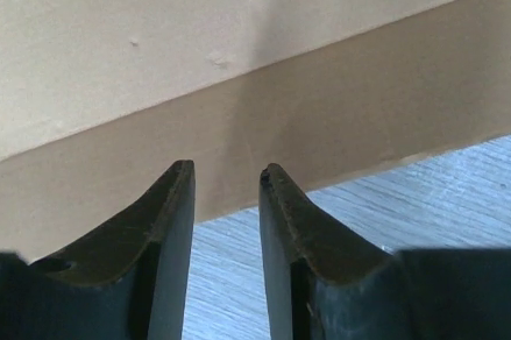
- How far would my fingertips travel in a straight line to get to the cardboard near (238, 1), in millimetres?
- 85 millimetres.
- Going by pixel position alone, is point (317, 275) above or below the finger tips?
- Below.
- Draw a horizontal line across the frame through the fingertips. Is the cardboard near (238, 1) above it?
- Yes.
